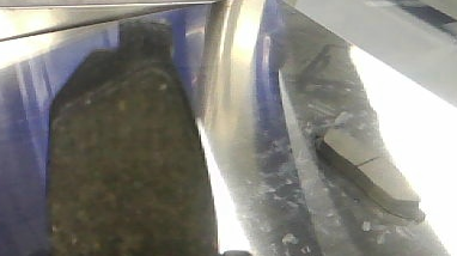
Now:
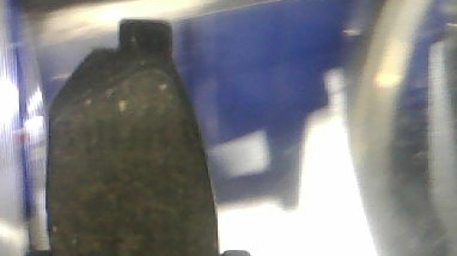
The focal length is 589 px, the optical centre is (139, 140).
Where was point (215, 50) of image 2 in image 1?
[31, 125]
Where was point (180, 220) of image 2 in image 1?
moved
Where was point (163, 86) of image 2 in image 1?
moved
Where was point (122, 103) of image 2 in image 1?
moved
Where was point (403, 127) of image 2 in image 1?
[266, 195]
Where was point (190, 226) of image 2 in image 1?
moved
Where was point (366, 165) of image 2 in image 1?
out of view
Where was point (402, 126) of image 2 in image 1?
[264, 193]
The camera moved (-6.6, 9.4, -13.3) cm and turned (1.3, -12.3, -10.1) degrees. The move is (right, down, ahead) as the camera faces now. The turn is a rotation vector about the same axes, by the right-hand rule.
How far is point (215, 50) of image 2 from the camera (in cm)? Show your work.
Match in image 1: (31, 125)
Lens distortion: small
Corrected for the turn = (31, 125) rotated by (-1.3, 12.3, 10.1) degrees = (161, 131)
Shift in y = 131 - 50 = 81 px
Pixels from centre = 131 - 140 = -9 px
Depth = (focal length × move down - pixels from centre × move ahead) / shift = (589 × 9.4 - (-9) × (-13.3)) / 81 = (5536.6 - 119.7) / 81 = 5416.9 / 81 = 66.9 cm
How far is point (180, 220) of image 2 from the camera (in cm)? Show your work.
Match in image 1: it moved, so can't triangulate
Estimated depth ≈ 11.1 cm
